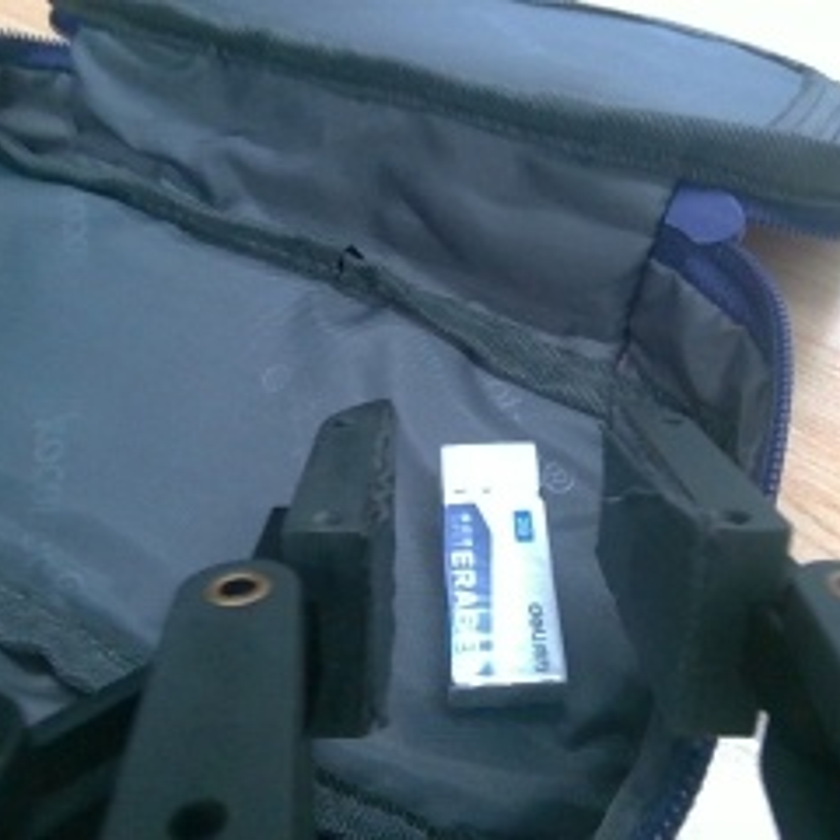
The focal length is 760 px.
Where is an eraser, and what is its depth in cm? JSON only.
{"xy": [502, 572], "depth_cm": 12.1}
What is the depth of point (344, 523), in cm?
7.4
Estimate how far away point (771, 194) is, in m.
0.133
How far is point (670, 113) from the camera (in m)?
0.135
